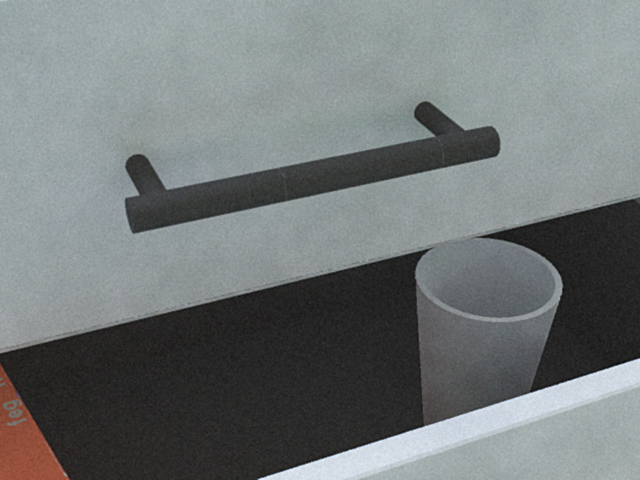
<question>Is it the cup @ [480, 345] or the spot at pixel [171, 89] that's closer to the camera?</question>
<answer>the spot at pixel [171, 89]</answer>
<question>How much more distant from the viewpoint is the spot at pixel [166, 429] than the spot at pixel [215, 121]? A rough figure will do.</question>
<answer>6 in</answer>
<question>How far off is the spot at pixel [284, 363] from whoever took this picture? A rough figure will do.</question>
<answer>20 in</answer>
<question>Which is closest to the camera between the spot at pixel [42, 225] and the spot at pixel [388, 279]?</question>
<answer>the spot at pixel [42, 225]</answer>
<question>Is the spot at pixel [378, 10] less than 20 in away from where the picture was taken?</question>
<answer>yes</answer>
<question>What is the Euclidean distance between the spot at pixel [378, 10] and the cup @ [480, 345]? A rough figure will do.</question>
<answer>6 in</answer>
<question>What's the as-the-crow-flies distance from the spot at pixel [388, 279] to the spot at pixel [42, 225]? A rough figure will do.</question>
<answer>11 in</answer>
